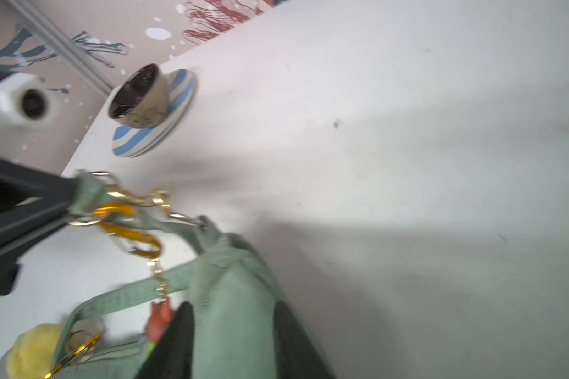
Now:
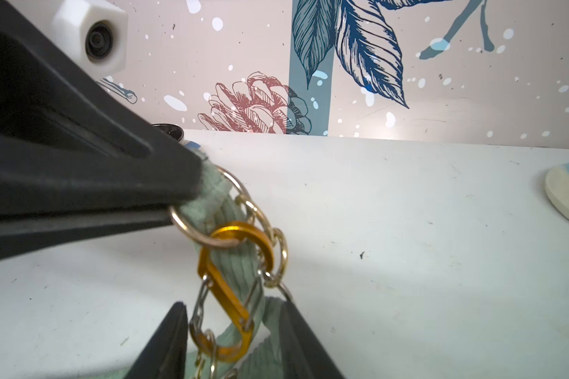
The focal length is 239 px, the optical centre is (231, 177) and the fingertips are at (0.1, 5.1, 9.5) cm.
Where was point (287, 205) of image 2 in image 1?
[267, 100]
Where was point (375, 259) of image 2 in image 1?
[351, 121]
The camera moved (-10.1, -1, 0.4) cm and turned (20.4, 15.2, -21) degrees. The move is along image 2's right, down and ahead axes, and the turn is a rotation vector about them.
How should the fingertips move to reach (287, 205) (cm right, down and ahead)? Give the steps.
Same point in image 1: (267, 100)
Lens distortion: small
With the camera's turn undone = (267, 100) rotated by (-20.4, -15.2, 21) degrees = (212, 192)
Shift in x = 212 - 287 = -75 px
Pixels from centre = 212 - 231 = -19 px
Depth = (focal length * move right - pixels from centre * move ahead) / shift = (239 * (-10.1) - (-19) * 0.4) / (-75) = (-2413.9 - (-7.6)) / (-75) = -2406.3 / (-75) = 32.1 cm
Right of the camera ≈ 7.5 cm
Down from the camera ≈ 3.4 cm
Offset = (right, down, depth) - fingertips = (7.5, 3.4, 32.1) - (0.1, 5.1, 9.5) = (7.4, -1.7, 22.6) cm
Between the fingers? no
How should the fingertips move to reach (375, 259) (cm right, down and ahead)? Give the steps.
Same point in image 1: (351, 121)
Lens distortion: small
With the camera's turn undone = (351, 121) rotated by (-20.4, -15.2, 21) degrees = (277, 239)
Shift in x = 277 - 375 = -98 px
Pixels from centre = 277 - 231 = 46 px
Depth = (focal length * move right - pixels from centre * move ahead) / shift = (239 * (-10.1) - 46 * 0.4) / (-98) = (-2413.9 - 18.4) / (-98) = -2432.3 / (-98) = 24.8 cm
Right of the camera ≈ 14.9 cm
Down from the camera ≈ 7.9 cm
Offset = (right, down, depth) - fingertips = (14.9, 7.9, 24.8) - (0.1, 5.1, 9.5) = (14.8, 2.8, 15.3) cm
Between the fingers? no
